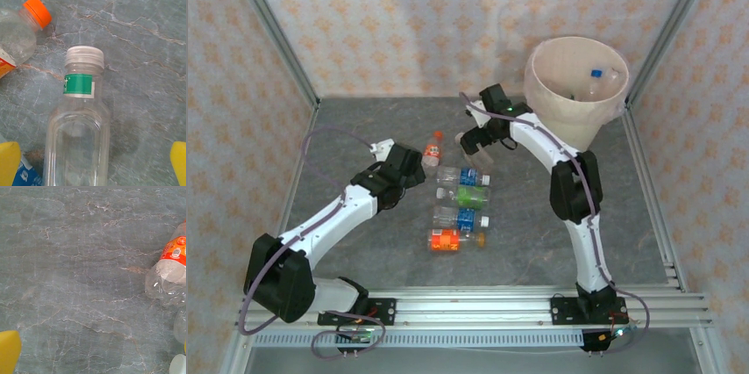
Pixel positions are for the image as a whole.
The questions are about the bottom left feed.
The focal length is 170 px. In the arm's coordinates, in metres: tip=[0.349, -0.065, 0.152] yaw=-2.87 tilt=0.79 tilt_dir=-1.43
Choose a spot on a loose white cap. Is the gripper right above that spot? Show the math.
Loose white cap: pixel (182, 368)
Where the gripper would land: (90, 336)
Gap right in the picture ≈ 0.101 m
Gap up in the picture ≈ -0.034 m
Picture right, in the arm's axes = (cos(yaw), sin(yaw)) = (cos(-2.87), sin(-2.87)) = (-0.963, -0.268)
Picture up, in the arm's axes = (-sin(yaw), cos(yaw)) = (0.268, -0.963)
Move = gap right × picture right + gap up × picture up = 0.101 × (-0.963, -0.268) + (-0.034) × (0.268, -0.963) = (-0.106, 0.006) m
New position = tip + move = (0.349, -0.065) + (-0.106, 0.006) = (0.243, -0.059) m
Length of the move = √((-0.106)² + 0.006²) = 0.106 m
Lined up (within 0.02 m)? 0.106 ≥ 0.02, so no
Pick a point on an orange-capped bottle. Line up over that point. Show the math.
Orange-capped bottle: pixel (178, 267)
Where the gripper would land: (90, 336)
Gap right in the picture ≈ 0.106 m
Gap up in the picture ≈ 0.082 m
Picture right, in the arm's axes = (cos(yaw), sin(yaw)) = (cos(-2.87), sin(-2.87)) = (-0.963, -0.268)
Picture up, in the arm's axes = (-sin(yaw), cos(yaw)) = (0.268, -0.963)
Move = gap right × picture right + gap up × picture up = 0.106 × (-0.963, -0.268) + 0.082 × (0.268, -0.963) = (-0.080, -0.107) m
New position = tip + move = (0.349, -0.065) + (-0.080, -0.107) = (0.269, -0.172) m
Length of the move = √((-0.080)² + (-0.107)²) = 0.134 m
Lined up already (within 0.02 m)? 0.134 ≥ 0.02, so no
